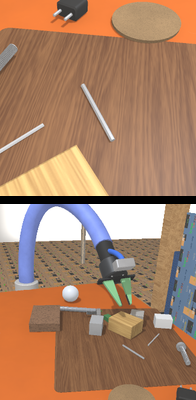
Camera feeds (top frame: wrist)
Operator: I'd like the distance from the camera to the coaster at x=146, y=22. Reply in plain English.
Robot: It's 298 mm away.
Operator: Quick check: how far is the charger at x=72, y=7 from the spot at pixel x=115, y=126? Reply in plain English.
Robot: Looks like 180 mm.
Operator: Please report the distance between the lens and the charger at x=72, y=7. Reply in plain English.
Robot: 288 mm, roughly.
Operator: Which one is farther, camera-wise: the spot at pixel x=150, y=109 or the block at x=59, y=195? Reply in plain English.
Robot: I think the spot at pixel x=150, y=109.
